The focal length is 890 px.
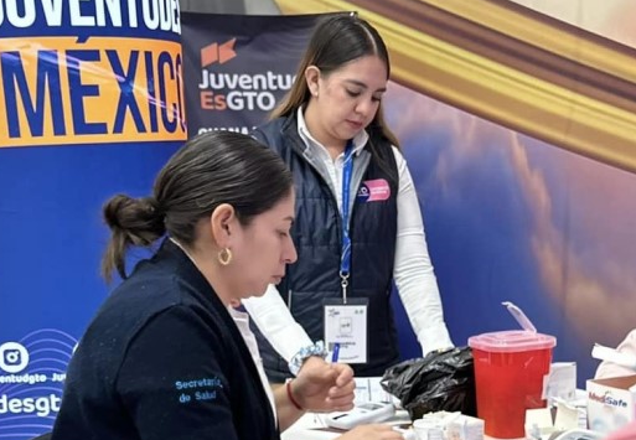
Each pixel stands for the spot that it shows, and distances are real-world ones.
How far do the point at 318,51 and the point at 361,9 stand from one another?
4.38 feet

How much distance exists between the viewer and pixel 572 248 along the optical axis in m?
3.14

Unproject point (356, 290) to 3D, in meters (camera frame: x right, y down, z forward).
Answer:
(0.11, 0.20, 2.54)

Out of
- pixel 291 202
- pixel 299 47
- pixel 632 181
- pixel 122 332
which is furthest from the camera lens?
pixel 299 47

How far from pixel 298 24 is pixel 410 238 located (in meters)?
1.46

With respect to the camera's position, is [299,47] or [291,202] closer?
[291,202]

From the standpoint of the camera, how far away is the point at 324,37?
8.19ft

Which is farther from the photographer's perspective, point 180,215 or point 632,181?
point 632,181

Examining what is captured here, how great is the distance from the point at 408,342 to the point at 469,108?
1004mm

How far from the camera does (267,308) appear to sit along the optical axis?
7.26 feet

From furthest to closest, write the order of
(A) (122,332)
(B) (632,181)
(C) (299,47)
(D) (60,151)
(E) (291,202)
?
(C) (299,47), (B) (632,181), (D) (60,151), (E) (291,202), (A) (122,332)

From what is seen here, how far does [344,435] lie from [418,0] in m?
2.37

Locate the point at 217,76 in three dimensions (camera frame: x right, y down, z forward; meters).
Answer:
(-0.42, -0.61, 3.89)

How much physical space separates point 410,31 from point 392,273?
1.34 m

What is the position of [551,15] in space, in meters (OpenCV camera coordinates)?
(0.82, -0.72, 3.11)

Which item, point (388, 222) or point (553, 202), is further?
point (553, 202)

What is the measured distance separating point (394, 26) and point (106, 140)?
5.33ft

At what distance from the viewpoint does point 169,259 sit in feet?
4.87

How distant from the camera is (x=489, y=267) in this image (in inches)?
135

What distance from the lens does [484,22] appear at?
334 centimetres

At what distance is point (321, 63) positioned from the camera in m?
2.49

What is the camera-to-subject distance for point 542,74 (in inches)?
125

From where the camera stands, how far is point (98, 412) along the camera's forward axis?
135 centimetres
